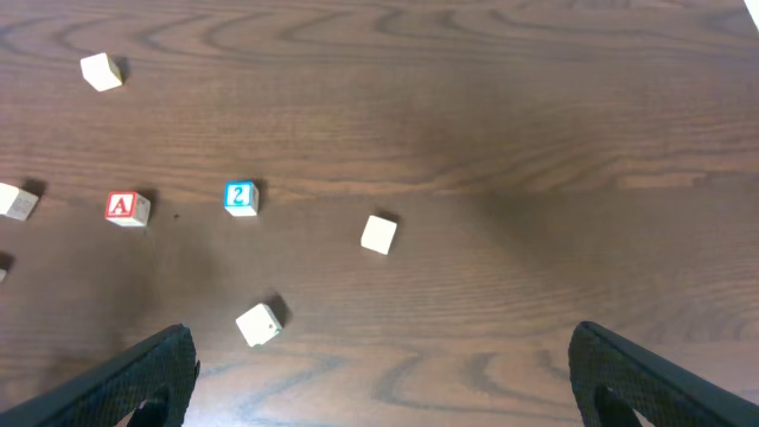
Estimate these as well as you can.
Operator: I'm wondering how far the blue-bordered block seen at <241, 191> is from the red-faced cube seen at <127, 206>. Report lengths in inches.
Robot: 4.9 in
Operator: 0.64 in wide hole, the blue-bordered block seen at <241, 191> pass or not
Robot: No
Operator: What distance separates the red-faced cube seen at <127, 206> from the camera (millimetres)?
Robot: 415 mm
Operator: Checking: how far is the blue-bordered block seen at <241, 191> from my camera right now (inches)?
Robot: 16.6 in
